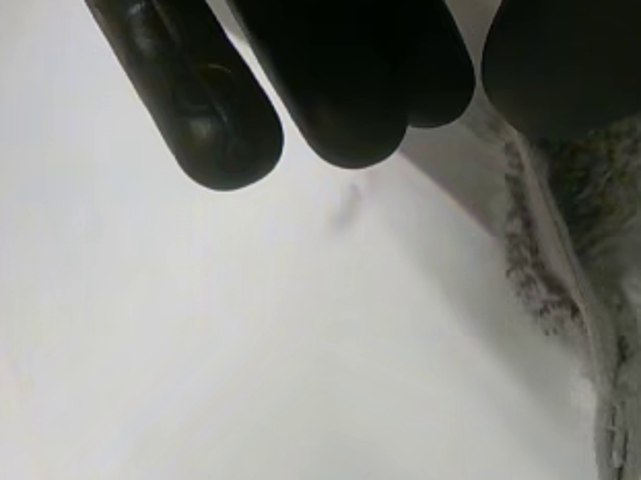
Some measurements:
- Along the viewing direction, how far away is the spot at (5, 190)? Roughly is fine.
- about 54 cm
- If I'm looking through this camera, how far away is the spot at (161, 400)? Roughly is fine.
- about 34 cm
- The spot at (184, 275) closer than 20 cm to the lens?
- no
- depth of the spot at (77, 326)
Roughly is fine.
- about 42 cm
